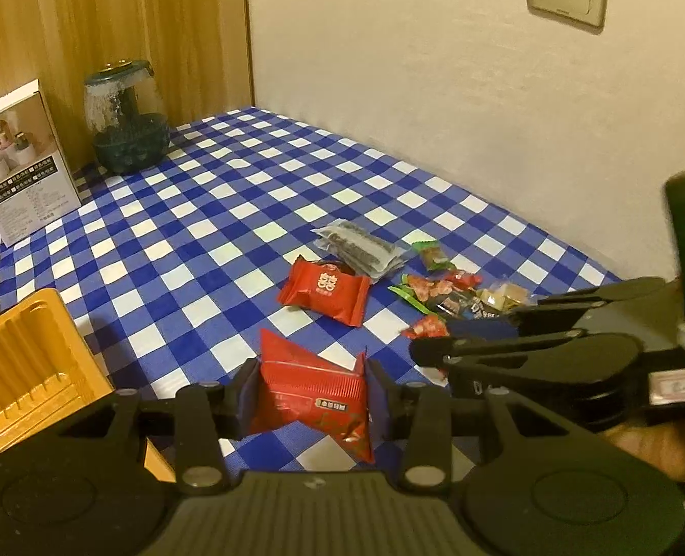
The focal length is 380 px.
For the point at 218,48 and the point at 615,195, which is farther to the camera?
the point at 218,48

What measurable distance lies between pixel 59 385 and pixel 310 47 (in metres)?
0.578

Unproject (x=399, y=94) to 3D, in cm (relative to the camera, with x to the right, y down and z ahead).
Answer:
(8.0, -24.8, 47.1)

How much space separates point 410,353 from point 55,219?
1.598ft

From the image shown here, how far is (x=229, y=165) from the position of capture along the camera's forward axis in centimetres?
50.3

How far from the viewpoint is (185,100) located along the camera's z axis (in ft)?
1.970

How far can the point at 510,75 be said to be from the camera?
34.7 centimetres

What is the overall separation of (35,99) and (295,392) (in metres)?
0.469

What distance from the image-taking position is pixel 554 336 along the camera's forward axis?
0.481ft

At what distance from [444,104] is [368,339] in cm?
31.7

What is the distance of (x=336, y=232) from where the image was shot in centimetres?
35.6

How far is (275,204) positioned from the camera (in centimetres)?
43.2

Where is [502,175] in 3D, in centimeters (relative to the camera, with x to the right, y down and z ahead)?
(19.5, -12.3, 42.2)

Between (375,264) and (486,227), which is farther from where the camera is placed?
(486,227)

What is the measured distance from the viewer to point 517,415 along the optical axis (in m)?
0.084

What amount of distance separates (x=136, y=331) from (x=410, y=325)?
0.754 ft

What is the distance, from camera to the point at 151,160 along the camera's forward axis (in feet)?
1.649

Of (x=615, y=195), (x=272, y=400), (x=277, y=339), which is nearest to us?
(x=272, y=400)

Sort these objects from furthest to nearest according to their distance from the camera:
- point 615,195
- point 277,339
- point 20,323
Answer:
point 615,195
point 20,323
point 277,339

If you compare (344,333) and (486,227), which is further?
(486,227)

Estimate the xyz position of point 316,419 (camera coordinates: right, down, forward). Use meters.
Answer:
(-0.009, 0.051, 0.132)

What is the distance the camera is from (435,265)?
343mm

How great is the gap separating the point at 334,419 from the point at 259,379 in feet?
0.101
